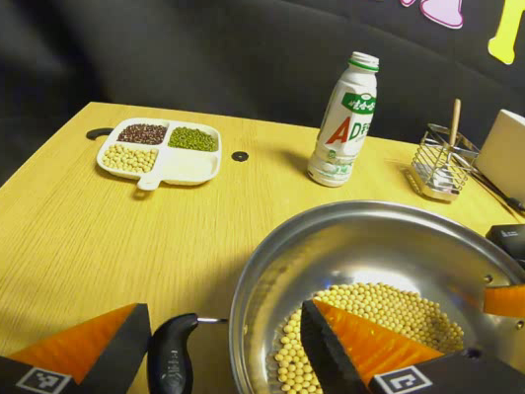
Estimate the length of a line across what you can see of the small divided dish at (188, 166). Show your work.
Actual size ≈ 16.3 cm
Opposite edges: (98, 150), (220, 160)
Apparent size = √((220 - 98)² + (160 - 150)²) = 122 px
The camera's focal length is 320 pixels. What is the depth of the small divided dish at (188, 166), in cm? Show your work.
Distance = focal length · actual size / apparent size = 320 · 16.3 / 122 = 42.8 cm
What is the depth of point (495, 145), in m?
0.49
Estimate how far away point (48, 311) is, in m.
0.19
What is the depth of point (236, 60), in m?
0.61
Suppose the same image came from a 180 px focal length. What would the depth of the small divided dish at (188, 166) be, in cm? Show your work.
Distance = focal length · actual size / apparent size = 180 · 16.3 / 122 = 24.0 cm
